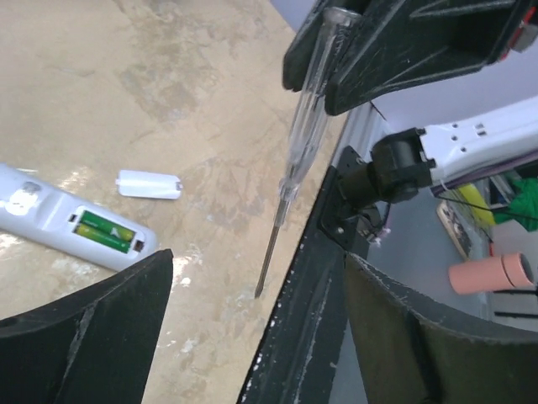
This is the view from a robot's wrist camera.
> Would a small pan to the left move the white remote control closer to the edge of the picture? Return JSON.
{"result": "no"}
> Should someone behind the camera, looking the same way, grab the white remote control with their right or left hand to avoid reaching across their body? Return JSON.
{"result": "left"}
